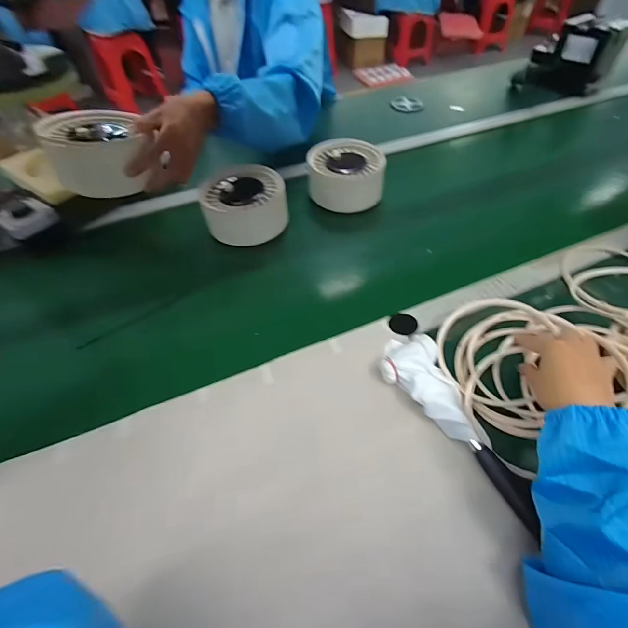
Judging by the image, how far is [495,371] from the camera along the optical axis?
0.420 metres

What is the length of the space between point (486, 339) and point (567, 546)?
0.758 ft

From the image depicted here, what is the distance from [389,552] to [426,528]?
4.2cm

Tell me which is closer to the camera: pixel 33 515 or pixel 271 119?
pixel 33 515

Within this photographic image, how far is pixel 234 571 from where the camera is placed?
1.131 ft

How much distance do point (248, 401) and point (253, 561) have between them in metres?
0.160

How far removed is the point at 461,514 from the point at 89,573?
36.2 cm

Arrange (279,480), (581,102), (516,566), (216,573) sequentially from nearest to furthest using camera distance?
(516,566)
(216,573)
(279,480)
(581,102)

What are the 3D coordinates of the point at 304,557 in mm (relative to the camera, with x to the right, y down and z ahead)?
(-9, 242, 350)

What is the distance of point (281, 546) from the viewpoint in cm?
35.8

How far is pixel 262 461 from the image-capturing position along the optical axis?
40.4 cm

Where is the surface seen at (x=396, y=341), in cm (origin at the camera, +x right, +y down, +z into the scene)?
(11.0, 3.6, 45.6)

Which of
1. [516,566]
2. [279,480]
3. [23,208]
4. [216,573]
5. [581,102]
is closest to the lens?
[516,566]

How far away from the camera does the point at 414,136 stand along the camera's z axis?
0.935 meters

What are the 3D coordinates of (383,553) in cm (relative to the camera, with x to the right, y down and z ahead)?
(6.9, 23.3, 33.8)

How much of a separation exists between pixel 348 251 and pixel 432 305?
1.023 feet

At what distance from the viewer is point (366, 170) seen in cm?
61.9

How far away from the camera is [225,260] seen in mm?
686

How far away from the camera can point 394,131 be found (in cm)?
97.1

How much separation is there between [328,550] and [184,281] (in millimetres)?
672

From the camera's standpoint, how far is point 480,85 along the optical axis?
0.988 metres

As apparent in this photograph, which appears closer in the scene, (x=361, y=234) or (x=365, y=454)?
(x=365, y=454)
